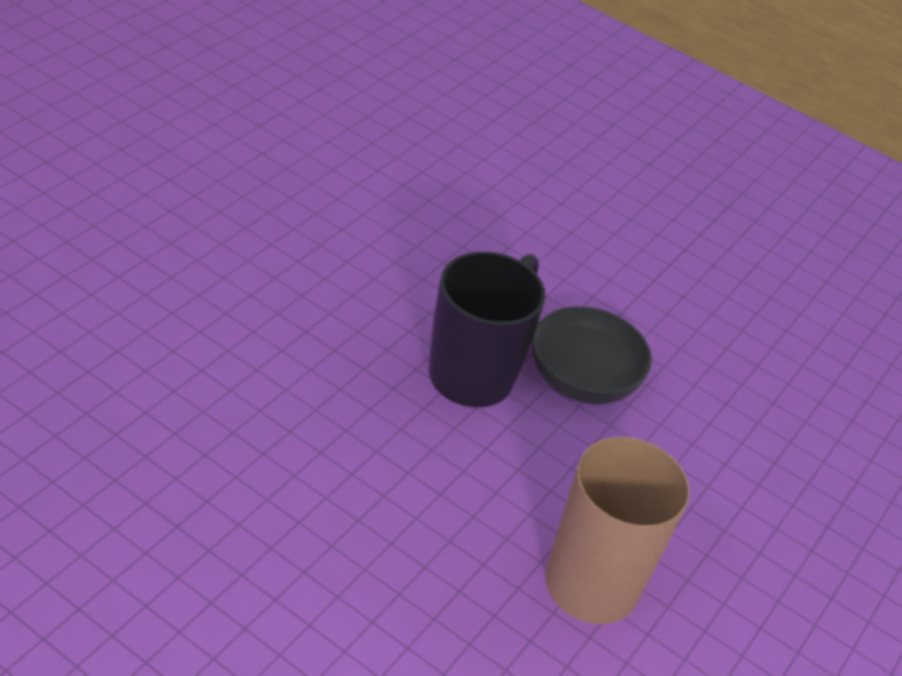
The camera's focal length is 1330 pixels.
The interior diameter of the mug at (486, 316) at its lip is 7 cm.
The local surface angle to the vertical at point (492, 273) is 1 deg.
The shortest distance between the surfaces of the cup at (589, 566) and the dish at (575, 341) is 12 cm.
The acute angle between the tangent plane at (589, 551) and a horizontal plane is 89 deg.
